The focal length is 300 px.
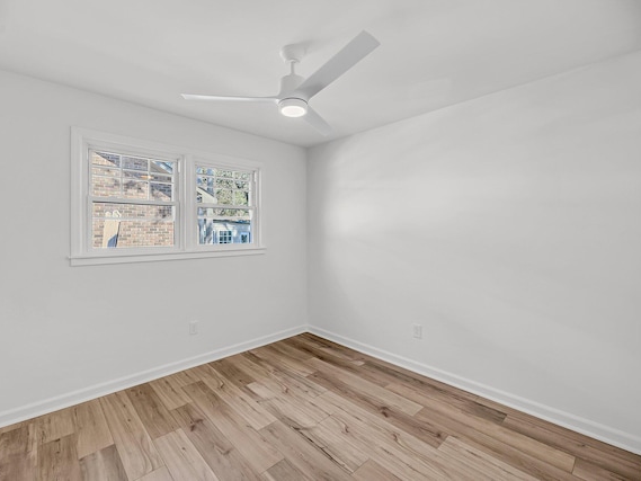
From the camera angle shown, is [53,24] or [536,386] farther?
[536,386]

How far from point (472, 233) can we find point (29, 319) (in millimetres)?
3479

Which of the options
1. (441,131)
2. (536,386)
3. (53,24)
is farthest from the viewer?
(441,131)

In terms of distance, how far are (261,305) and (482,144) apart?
2.77m

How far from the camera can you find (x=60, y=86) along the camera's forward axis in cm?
224

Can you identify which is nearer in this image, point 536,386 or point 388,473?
point 388,473

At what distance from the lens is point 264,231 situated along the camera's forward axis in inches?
143

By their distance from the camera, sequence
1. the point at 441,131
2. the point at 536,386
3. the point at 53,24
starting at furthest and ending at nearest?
1. the point at 441,131
2. the point at 536,386
3. the point at 53,24

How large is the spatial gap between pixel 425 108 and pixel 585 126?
1164 mm

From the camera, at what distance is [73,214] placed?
230 centimetres

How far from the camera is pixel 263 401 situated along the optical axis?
241cm

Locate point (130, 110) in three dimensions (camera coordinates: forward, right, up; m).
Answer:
(2.57, -1.65, 1.12)

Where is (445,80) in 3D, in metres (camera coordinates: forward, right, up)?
(2.27, 0.92, 1.18)

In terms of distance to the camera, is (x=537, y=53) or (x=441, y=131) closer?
(x=537, y=53)

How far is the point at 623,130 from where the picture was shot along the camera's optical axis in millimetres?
1958

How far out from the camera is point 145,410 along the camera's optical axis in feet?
7.41

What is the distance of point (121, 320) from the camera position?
8.39 ft

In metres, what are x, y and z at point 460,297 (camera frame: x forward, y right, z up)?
(2.68, 1.21, -0.50)

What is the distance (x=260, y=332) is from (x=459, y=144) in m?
2.86

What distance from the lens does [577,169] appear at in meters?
2.10

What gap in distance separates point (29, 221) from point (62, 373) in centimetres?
117

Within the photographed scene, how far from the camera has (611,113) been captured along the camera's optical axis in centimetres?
200

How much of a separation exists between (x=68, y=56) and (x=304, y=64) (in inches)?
59.4
